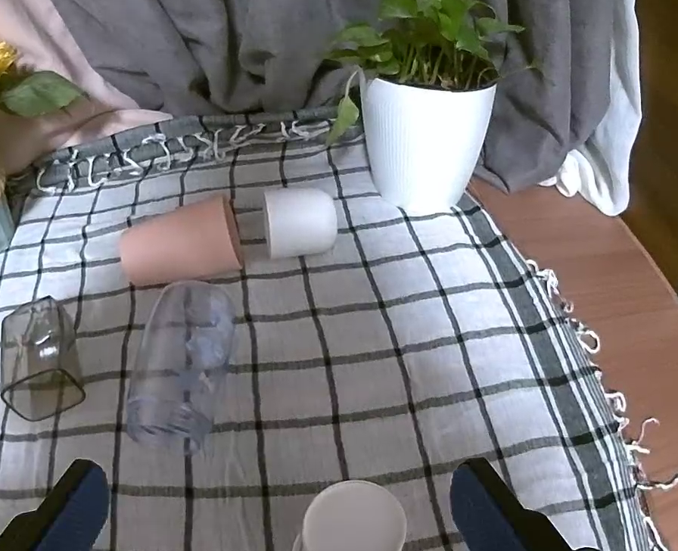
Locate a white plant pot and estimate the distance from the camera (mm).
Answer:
(427, 148), 453 mm

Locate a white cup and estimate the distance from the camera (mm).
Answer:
(299, 224), 429 mm

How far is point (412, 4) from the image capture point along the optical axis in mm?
361

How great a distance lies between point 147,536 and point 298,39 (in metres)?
0.520

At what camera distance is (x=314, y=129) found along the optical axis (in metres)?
0.613

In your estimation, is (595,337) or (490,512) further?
(595,337)

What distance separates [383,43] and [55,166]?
1.541 feet

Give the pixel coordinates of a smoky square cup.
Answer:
(41, 356)

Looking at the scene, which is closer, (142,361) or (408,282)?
(142,361)

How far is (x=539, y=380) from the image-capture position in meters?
0.367

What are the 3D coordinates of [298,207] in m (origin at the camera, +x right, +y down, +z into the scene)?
(-0.036, -0.064, 0.430)

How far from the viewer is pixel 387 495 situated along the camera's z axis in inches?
8.58

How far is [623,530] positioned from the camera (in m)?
0.272

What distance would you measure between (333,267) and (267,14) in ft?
0.960

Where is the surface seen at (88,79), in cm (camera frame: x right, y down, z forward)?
(-33.9, -29.0, 55.0)

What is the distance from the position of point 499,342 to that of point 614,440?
136mm

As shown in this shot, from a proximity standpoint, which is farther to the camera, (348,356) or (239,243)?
(239,243)

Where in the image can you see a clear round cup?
(185, 364)

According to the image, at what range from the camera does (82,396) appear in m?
0.348

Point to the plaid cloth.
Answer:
(348, 360)

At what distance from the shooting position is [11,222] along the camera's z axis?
0.513m

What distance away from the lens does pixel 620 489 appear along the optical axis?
295mm

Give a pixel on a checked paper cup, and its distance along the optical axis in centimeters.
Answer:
[352,546], 19.9 centimeters
